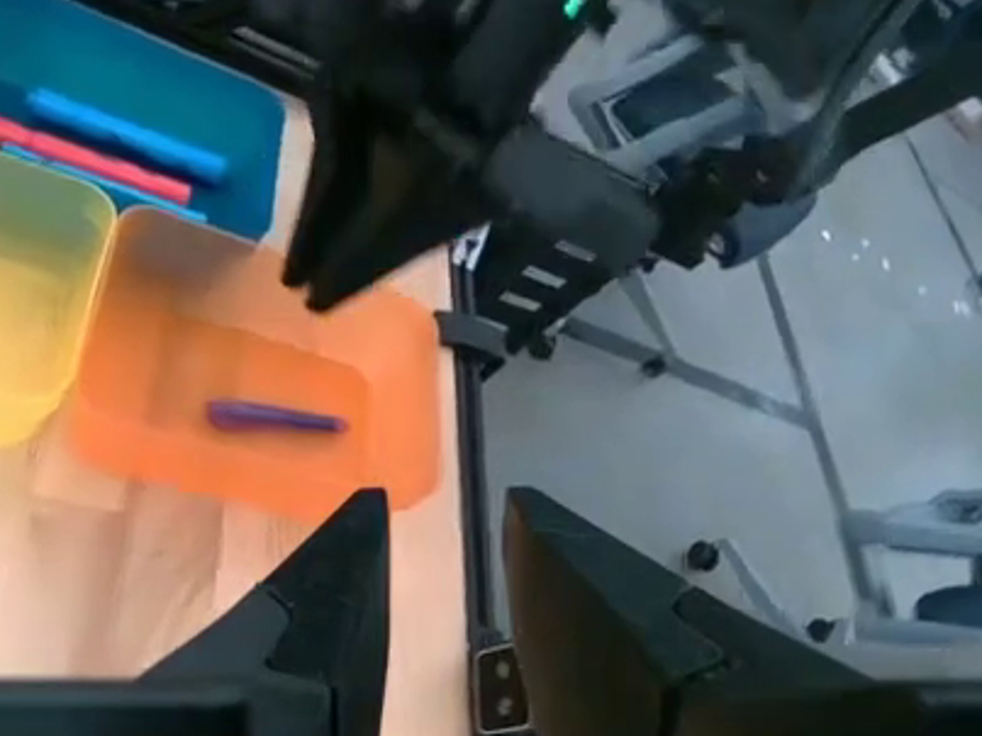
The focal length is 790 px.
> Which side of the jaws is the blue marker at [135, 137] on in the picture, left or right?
left
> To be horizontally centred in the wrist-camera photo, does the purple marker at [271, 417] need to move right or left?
right
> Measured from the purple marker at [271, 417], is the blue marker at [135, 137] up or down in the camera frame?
up
